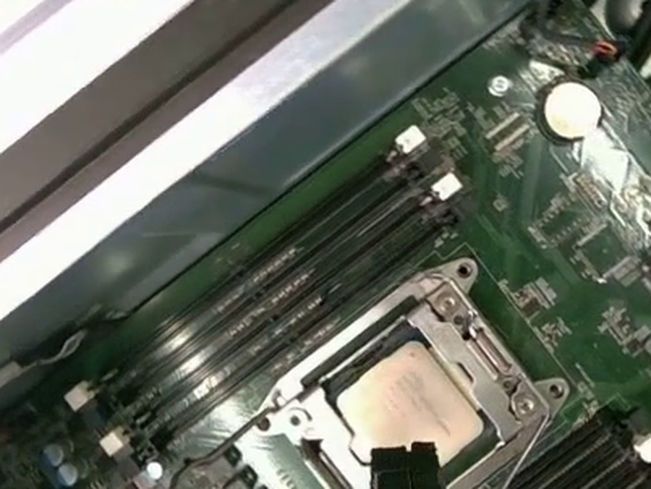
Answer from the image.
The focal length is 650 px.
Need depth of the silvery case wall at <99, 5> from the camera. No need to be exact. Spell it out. Twenty-seven centimetres
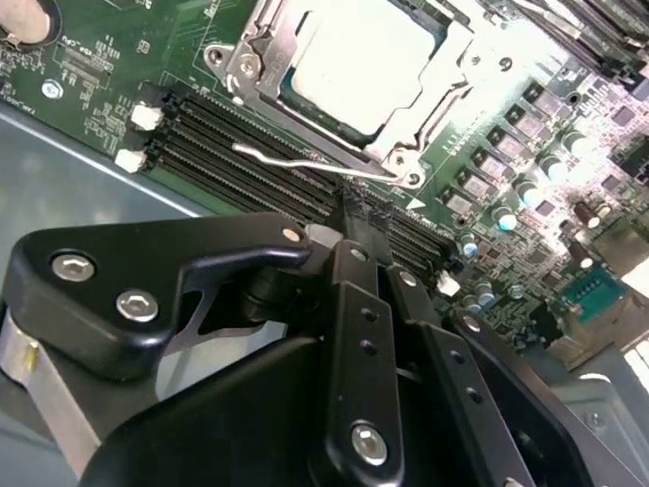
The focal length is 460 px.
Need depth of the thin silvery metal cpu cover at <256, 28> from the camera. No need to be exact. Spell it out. Sixteen centimetres
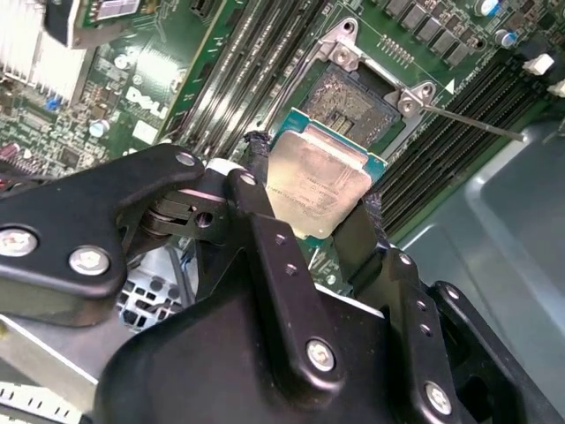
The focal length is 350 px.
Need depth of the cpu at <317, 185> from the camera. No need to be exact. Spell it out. Fourteen centimetres
